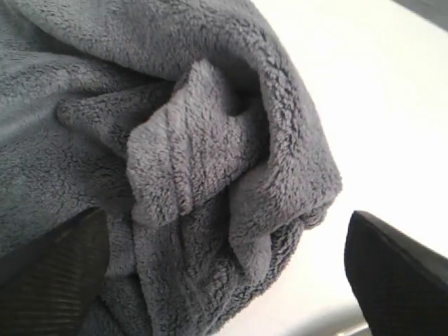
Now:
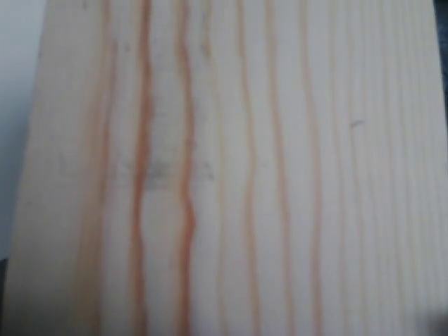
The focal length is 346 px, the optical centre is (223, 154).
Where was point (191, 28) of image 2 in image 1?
out of view
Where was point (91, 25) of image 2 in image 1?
out of view
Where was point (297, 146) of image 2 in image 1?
out of view
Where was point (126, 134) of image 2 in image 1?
out of view
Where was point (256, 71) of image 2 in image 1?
out of view
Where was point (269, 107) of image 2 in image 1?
out of view
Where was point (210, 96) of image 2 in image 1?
out of view
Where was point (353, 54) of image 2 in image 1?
out of view
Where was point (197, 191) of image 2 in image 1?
out of view
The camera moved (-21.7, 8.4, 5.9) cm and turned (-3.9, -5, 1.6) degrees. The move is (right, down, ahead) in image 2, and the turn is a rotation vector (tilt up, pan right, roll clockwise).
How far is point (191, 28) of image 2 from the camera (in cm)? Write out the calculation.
Match in image 1: out of view, so can't triangulate
Depth: about 6.5 cm
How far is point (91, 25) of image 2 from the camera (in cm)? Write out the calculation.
Match in image 1: out of view, so can't triangulate
Depth: about 6.4 cm
